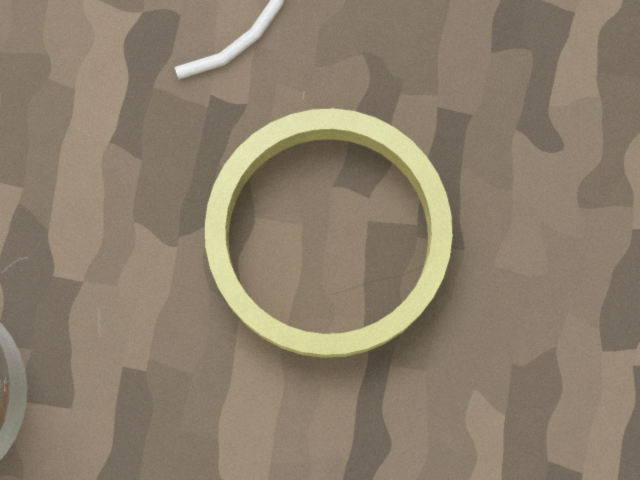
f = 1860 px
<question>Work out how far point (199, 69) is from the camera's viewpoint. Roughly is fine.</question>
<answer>0.71 metres</answer>
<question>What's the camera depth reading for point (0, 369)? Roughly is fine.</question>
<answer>0.65 metres</answer>
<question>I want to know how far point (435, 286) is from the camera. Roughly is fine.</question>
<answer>0.68 metres</answer>
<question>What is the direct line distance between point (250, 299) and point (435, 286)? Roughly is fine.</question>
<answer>0.07 metres</answer>
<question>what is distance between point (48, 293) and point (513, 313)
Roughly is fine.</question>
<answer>0.18 metres</answer>
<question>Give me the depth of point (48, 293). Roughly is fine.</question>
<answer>0.71 metres</answer>
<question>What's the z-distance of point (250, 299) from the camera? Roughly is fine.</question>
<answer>0.68 metres</answer>
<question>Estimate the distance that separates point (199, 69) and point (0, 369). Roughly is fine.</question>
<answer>0.14 metres</answer>
